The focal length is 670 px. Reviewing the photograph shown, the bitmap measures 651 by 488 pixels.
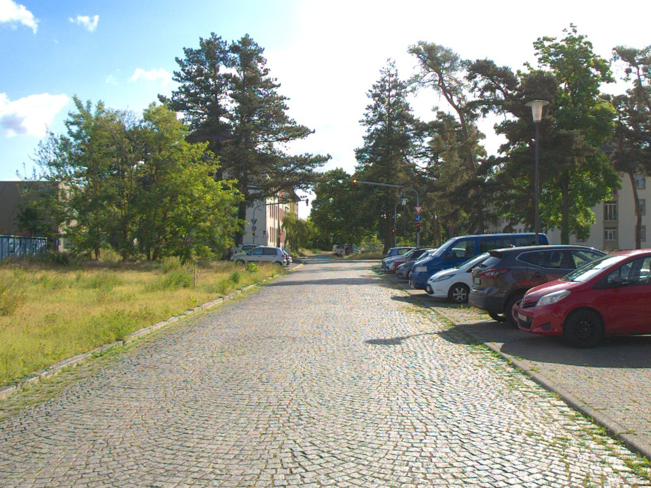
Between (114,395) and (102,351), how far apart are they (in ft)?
11.0

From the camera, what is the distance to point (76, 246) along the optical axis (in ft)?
147

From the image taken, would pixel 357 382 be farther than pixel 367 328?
No

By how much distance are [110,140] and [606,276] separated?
120 ft

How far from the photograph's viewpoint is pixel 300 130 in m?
68.2

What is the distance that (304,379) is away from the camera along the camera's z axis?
7.82 meters

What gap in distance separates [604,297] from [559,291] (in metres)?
0.68

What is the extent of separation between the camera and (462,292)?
770 inches

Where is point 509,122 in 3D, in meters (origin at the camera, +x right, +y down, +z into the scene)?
(12.20, -7.65, 44.11)

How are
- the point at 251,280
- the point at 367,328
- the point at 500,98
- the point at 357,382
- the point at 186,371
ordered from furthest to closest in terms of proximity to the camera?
the point at 500,98 → the point at 251,280 → the point at 367,328 → the point at 186,371 → the point at 357,382

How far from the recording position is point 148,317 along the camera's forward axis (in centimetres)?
1395

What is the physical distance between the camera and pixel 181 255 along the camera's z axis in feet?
146

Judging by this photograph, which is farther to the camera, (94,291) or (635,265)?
(94,291)

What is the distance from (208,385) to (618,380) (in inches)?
189

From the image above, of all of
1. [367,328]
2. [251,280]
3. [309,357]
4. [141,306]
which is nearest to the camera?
[309,357]

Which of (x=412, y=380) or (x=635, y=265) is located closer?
(x=412, y=380)

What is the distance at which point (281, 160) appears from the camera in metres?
69.5

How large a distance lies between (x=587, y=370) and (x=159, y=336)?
298 inches

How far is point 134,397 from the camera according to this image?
7179 mm

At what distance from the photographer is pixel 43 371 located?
865 centimetres

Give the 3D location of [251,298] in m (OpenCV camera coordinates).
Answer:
(-2.38, 1.67, 22.01)

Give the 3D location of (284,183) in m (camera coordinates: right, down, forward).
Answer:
(-3.77, -5.35, 62.38)

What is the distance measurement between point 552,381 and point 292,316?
7.84 meters
